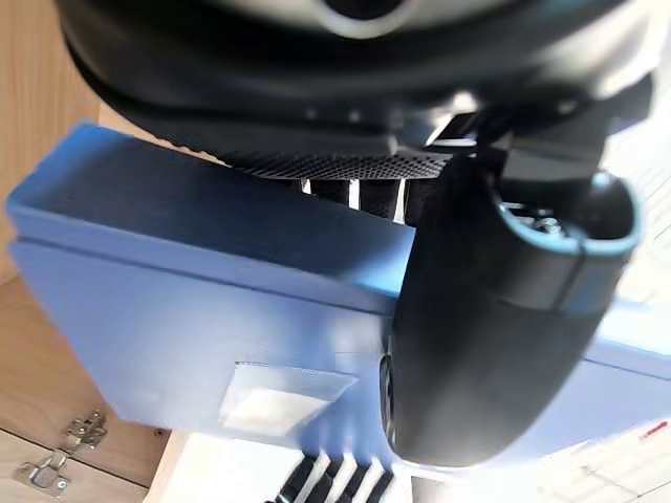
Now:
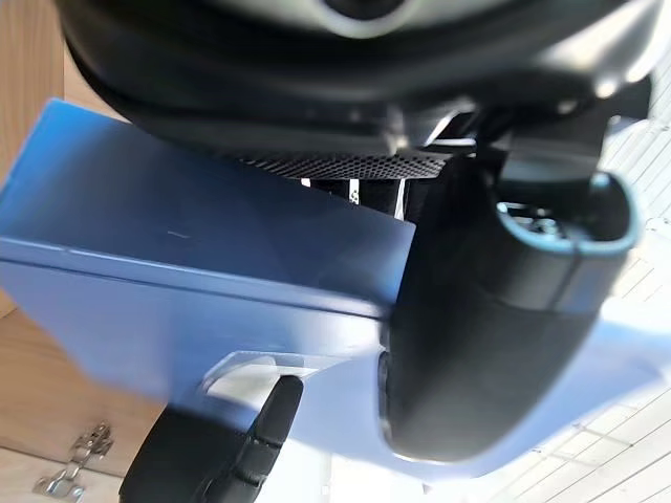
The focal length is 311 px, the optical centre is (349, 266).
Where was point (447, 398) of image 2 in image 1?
moved
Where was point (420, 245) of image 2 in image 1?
on the gripper
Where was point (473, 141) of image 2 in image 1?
on the gripper
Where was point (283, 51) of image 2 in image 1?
on the gripper
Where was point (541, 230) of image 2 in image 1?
on the gripper
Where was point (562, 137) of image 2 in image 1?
on the gripper
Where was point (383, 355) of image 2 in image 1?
on the gripper
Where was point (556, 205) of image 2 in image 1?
on the gripper
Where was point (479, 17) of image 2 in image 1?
on the gripper
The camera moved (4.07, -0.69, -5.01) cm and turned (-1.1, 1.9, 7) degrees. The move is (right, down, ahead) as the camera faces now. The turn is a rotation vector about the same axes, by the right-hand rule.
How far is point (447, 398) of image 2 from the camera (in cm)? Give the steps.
In image 1: it moved, so can't triangulate
Depth: about 6.5 cm
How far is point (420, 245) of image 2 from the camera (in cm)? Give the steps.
In image 1: it moves with the camera, so can't triangulate
Depth: about 6.5 cm
